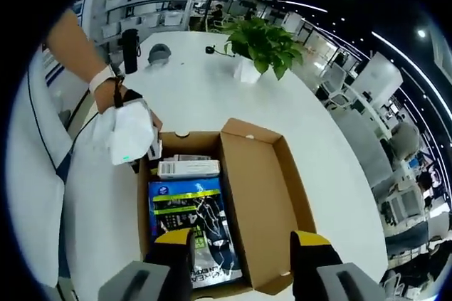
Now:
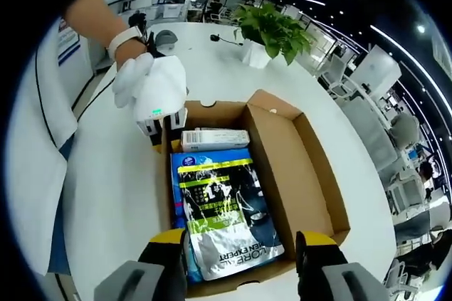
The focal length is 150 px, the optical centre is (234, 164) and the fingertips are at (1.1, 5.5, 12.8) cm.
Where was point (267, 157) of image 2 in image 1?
[231, 189]
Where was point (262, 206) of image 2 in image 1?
[225, 233]
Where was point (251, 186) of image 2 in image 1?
[216, 215]
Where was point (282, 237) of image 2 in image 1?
[241, 262]
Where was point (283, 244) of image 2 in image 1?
[241, 268]
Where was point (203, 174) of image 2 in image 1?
[174, 203]
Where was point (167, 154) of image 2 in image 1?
[145, 183]
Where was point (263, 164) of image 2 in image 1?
[228, 194]
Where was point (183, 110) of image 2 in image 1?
[157, 144]
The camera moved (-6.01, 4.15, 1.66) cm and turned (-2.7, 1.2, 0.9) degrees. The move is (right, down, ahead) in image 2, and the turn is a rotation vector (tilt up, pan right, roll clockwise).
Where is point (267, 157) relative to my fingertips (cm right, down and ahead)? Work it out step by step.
Same point in image 1: (231, 189)
Lens distortion: small
With the camera's turn undone = (231, 189) rotated by (2.7, -1.2, -0.9) degrees = (228, 182)
Shift in x = 228 - 267 = -39 px
Pixels from centre = 228 - 234 = -6 px
Depth = (focal length * move right - pixels from centre * move ahead) / shift = (150 * (-6.01) - (-6) * 1.66) / (-39) = (-901.5 - (-9.96)) / (-39) = -891.54 / (-39) = 22.9 cm
Right of the camera = (x - centre x) * depth / focal length = (267 - 234) * 22.9 / 150 = 5.0 cm
Down from the camera = (y - centre y) * depth / focal length = (157 - 164) * 22.9 / 150 = -1.1 cm
From the fingertips = (right, down, depth) - fingertips = (5.0, -1.1, 22.9) - (1.1, 5.5, 12.8) = (3.9, -6.6, 10.1) cm
Between the fingers? no
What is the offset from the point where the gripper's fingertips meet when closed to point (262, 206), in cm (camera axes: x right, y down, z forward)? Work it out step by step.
Same point in image 1: (225, 233)
Lens distortion: small
With the camera's turn undone = (225, 233) rotated by (2.7, -1.2, -0.9) degrees = (223, 225)
Shift in x = 223 - 262 = -39 px
Pixels from centre = 223 - 234 = -11 px
Depth = (focal length * move right - pixels from centre * move ahead) / shift = (150 * (-6.01) - (-11) * 1.66) / (-39) = (-901.5 - (-18.26)) / (-39) = -883.24 / (-39) = 22.6 cm
Right of the camera: about 4.3 cm
Down from the camera: about 6.5 cm
From the fingertips = (right, down, depth) - fingertips = (4.3, 6.5, 22.6) - (1.1, 5.5, 12.8) = (3.2, 1.0, 9.8) cm
Between the fingers? no
